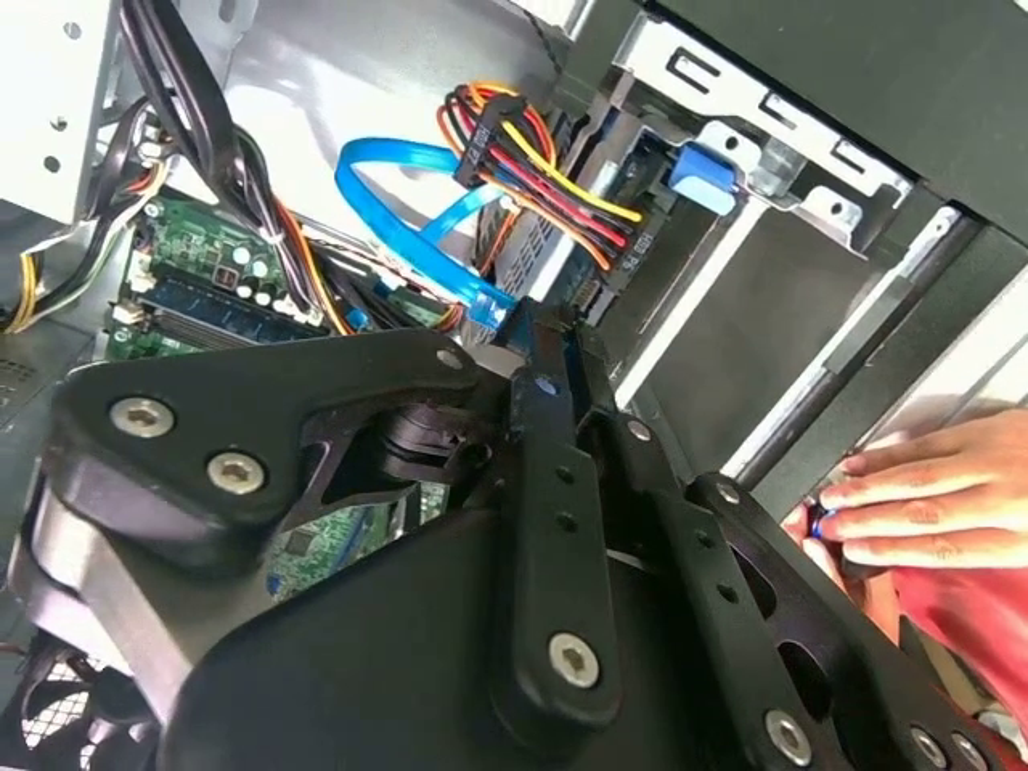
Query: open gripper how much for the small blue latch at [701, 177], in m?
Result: 0.016 m wide.
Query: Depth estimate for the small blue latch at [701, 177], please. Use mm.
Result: Looks like 159 mm.
